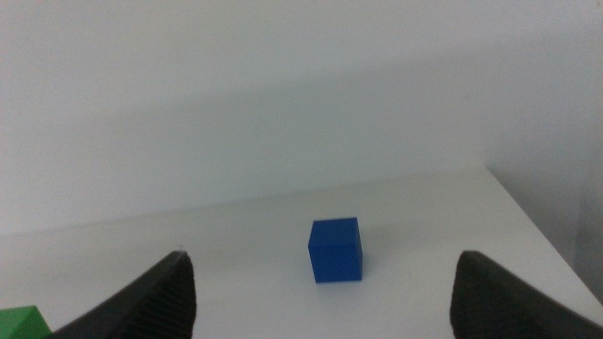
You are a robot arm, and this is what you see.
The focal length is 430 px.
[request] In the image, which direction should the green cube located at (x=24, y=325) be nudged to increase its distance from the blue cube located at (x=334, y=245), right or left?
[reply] Left.
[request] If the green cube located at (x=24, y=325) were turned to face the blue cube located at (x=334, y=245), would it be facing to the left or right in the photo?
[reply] Right.
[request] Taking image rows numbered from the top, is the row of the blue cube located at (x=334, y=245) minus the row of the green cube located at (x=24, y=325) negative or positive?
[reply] Negative.
